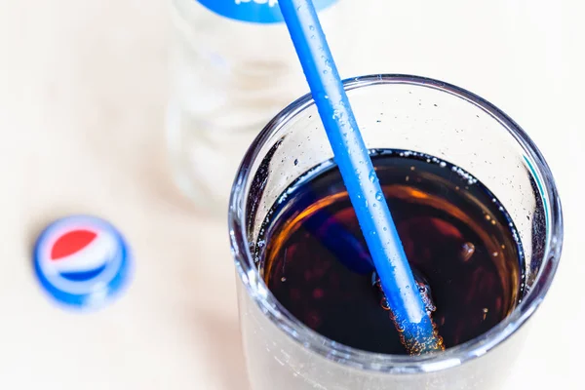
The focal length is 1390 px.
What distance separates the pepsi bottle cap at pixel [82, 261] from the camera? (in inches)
16.0
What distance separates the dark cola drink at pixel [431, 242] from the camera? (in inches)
14.2
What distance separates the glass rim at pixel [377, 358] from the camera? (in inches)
12.1
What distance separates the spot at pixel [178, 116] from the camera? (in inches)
17.2
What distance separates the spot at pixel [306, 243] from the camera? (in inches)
14.0
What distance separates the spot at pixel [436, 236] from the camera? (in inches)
14.2
